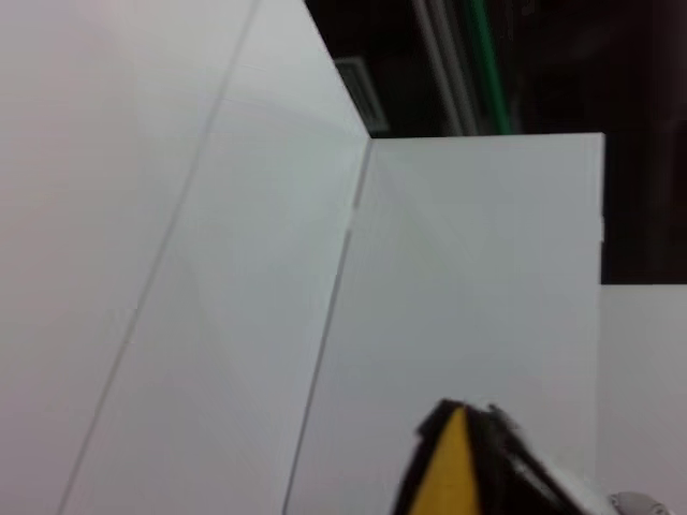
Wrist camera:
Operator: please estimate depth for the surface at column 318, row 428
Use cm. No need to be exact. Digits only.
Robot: 93
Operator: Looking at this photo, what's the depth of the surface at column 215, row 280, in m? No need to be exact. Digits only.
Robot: 0.76
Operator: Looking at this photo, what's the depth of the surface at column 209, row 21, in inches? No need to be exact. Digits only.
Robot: 30
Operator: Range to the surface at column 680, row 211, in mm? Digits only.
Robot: 3872
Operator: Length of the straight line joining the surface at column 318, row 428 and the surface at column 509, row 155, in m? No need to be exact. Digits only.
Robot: 0.55
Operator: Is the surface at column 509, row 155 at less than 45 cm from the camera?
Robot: no
